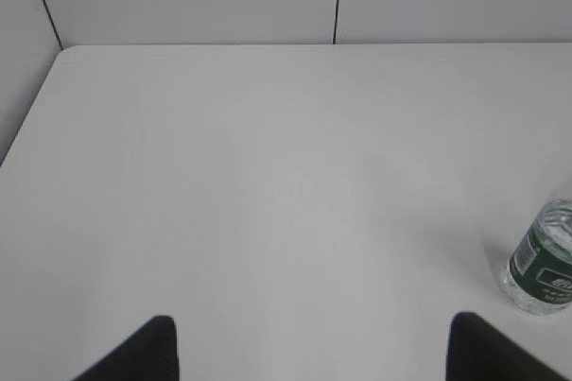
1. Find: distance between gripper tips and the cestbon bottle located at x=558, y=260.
approximately 29.9cm
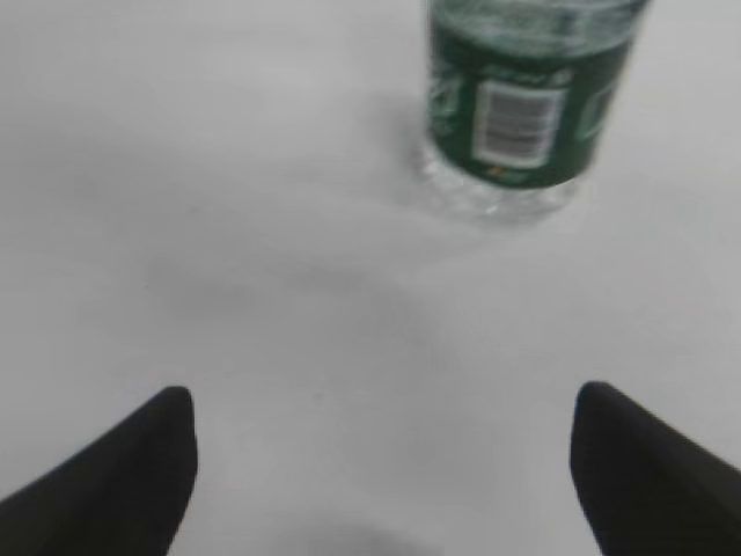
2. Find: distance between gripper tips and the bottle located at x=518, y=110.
approximately 12.1cm
